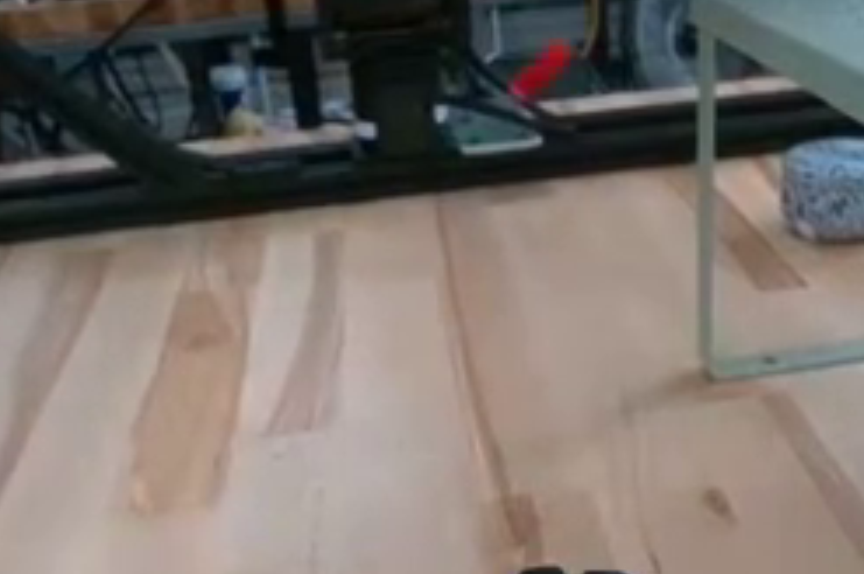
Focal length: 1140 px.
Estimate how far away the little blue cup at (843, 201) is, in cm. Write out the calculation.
True size ≈ 5.4 cm
Endpoints: (843, 138), (843, 243)
Apparent size = 243 - 138 = 105 px
Distance from the camera = focal length * true size / apparent size = 1140 * 5.4 / 105 = 58.6 cm
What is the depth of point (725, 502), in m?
0.383
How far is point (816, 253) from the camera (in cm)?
56.0
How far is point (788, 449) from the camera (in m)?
0.408
